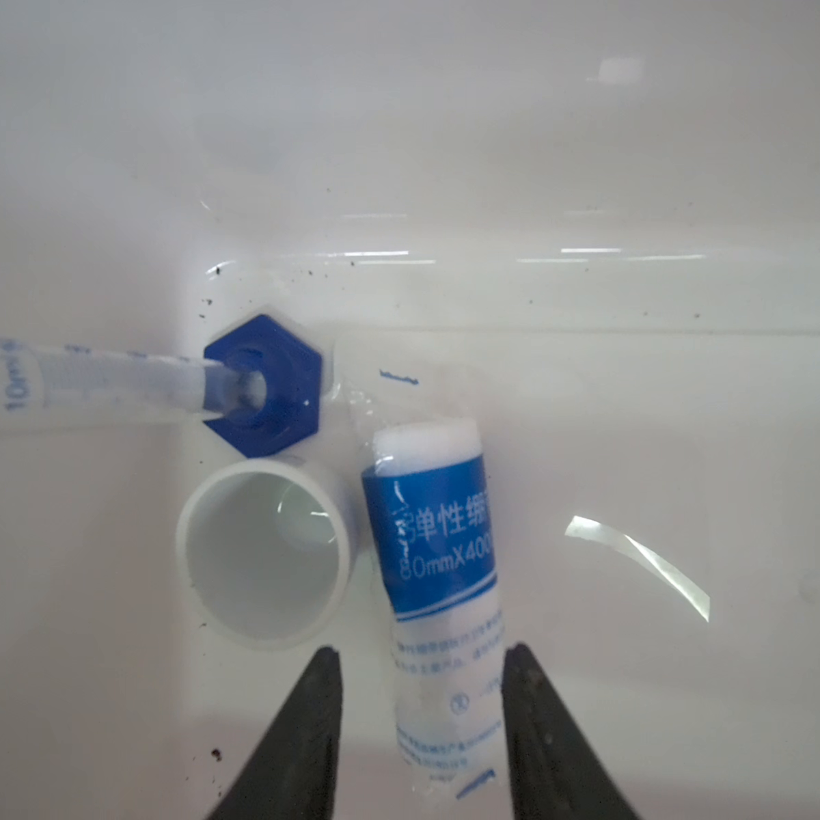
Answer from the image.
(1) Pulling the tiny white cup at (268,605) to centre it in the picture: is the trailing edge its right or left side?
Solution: Left.
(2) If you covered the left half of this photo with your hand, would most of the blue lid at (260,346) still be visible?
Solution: No.
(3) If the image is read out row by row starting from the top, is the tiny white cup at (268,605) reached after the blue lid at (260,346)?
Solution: Yes.
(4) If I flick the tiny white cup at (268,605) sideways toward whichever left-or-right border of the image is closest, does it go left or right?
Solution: Left.
